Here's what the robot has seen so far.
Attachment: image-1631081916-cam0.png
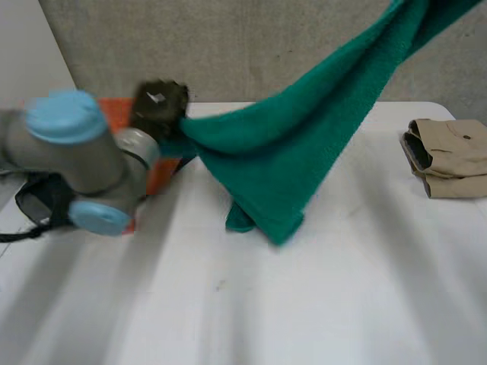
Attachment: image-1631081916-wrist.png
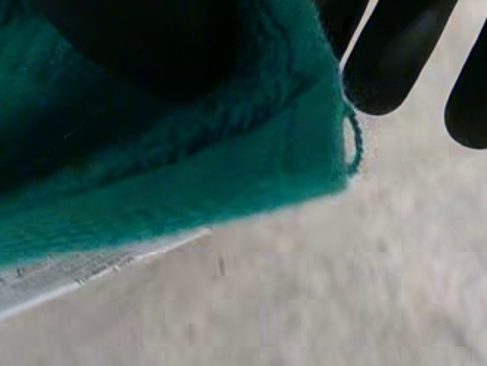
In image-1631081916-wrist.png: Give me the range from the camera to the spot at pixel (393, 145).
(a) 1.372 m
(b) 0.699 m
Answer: (b) 0.699 m
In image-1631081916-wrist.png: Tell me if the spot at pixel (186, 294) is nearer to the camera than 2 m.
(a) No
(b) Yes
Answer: (b) Yes
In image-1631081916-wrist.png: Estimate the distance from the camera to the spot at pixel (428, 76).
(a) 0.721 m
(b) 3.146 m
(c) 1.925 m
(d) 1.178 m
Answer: (a) 0.721 m
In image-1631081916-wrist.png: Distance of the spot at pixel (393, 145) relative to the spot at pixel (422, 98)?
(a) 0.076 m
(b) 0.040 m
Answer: (a) 0.076 m
